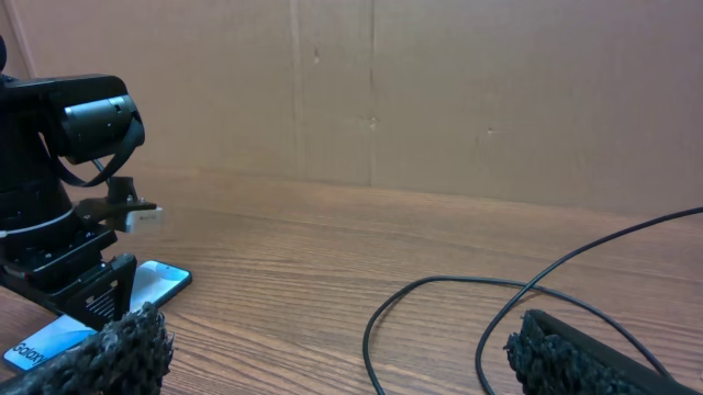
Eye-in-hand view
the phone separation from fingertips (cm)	38.1
